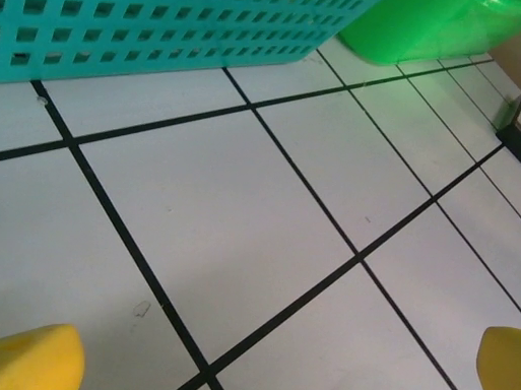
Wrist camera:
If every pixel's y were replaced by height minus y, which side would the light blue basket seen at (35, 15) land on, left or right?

Left

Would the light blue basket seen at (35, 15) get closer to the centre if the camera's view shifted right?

No

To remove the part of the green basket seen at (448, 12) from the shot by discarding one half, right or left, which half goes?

Right

